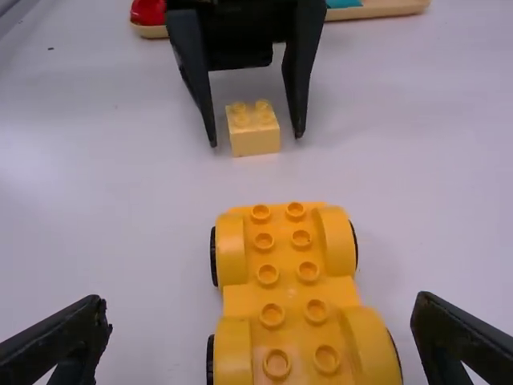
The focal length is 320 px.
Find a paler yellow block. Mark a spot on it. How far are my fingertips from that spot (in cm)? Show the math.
Where the fingertips would meet: pixel (259, 311), depth ≈ 9.5 cm
Paler yellow block: pixel (253, 127), depth ≈ 19.8 cm
Ahead = object depth - fingertip depth = 19.8 - 9.5 = 10.3 cm
Right of the fingertips ≈ -0.3 cm
Down from the fingertips ≈ -7.8 cm
Straight-line distance = √(ahead² + right² + down²) = √(10.3² + (-0.3)² + (-7.8)²) = 12.9 cm
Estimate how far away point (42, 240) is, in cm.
16.7
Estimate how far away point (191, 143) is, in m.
0.222
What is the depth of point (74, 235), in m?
0.168
